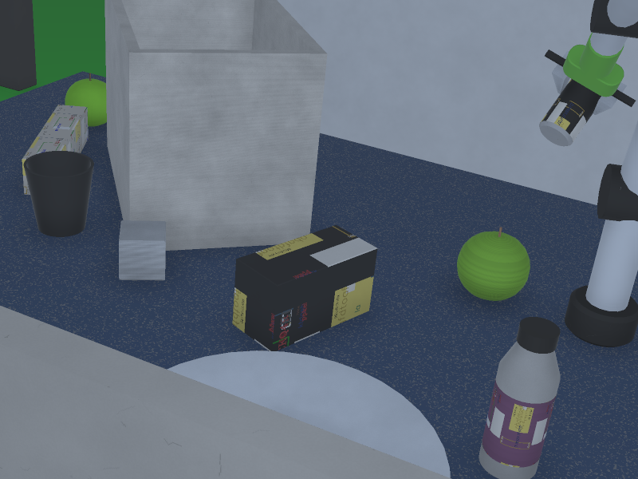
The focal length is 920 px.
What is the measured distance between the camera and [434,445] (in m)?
0.72

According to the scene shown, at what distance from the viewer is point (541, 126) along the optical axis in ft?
4.26

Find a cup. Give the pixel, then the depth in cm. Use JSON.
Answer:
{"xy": [60, 193], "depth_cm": 97.5}

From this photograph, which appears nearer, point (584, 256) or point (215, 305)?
point (215, 305)

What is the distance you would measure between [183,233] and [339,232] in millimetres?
185

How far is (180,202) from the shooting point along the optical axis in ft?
3.21

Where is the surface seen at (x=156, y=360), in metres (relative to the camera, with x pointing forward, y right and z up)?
(0.824, -0.145, -0.108)

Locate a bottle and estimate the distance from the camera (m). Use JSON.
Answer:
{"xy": [521, 402], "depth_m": 0.690}

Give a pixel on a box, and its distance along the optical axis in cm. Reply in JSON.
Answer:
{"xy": [303, 287], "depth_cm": 84.1}

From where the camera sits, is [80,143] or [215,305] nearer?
[215,305]

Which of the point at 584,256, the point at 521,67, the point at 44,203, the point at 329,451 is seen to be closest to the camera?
the point at 329,451

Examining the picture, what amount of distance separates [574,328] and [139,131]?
0.48 m

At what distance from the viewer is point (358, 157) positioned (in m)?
1.29

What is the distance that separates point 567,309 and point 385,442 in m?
0.29

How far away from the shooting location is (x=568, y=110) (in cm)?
128.0

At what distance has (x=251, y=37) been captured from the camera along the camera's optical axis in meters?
1.22

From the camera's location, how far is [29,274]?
933mm

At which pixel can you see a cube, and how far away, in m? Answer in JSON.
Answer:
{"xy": [142, 250], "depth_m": 0.925}

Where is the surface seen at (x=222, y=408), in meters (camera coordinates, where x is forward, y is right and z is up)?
(0.322, -0.034, -0.059)

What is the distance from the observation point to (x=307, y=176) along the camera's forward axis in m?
1.01

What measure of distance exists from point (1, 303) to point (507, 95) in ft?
2.92
